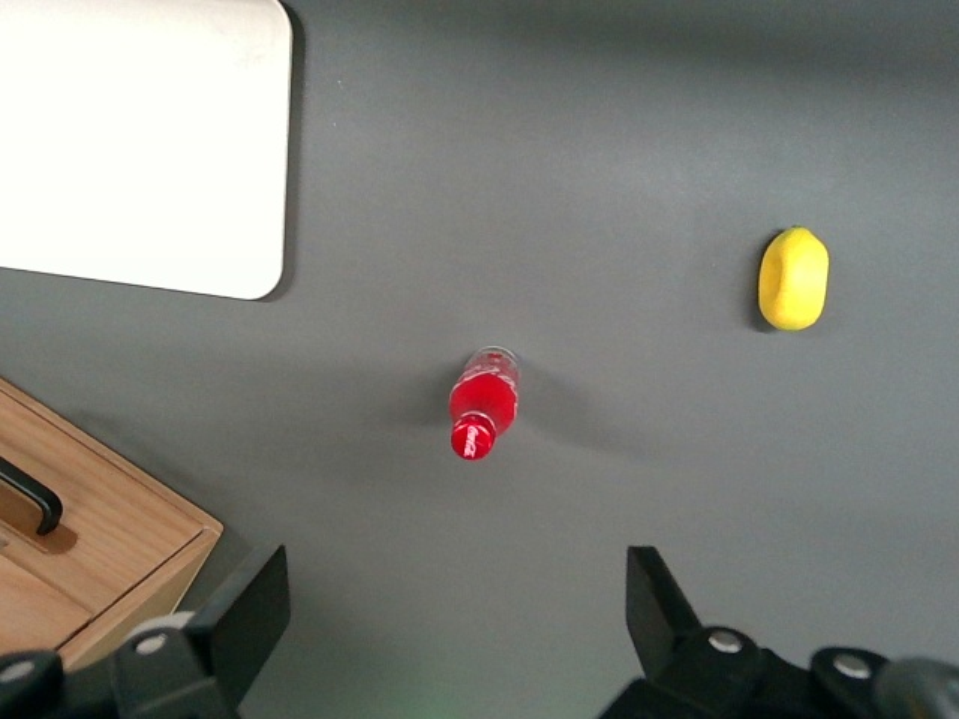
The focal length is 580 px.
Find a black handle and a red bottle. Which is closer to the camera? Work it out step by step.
Black handle: at (48, 502), depth: about 47.2 cm
Red bottle: at (484, 397), depth: about 41.2 cm
Compare the depths: 41.2 < 47.2
Closer to the camera: red bottle
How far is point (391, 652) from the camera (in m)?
0.631
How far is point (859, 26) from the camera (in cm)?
46.8
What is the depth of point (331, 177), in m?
0.529
